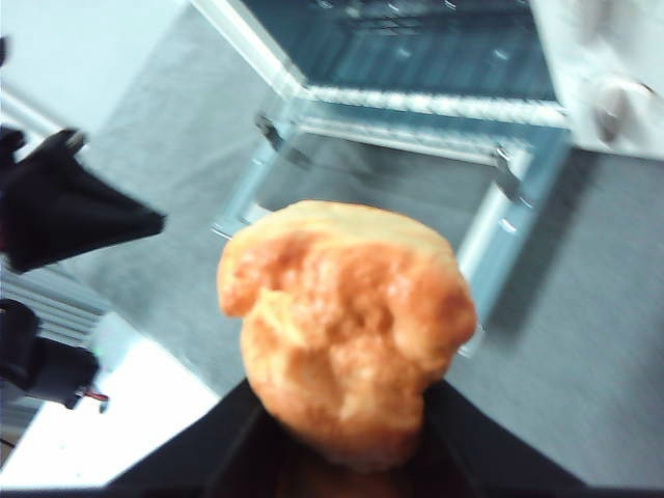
the single bread roll physical width = 46 millimetres.
the door range from camera = 316 millimetres.
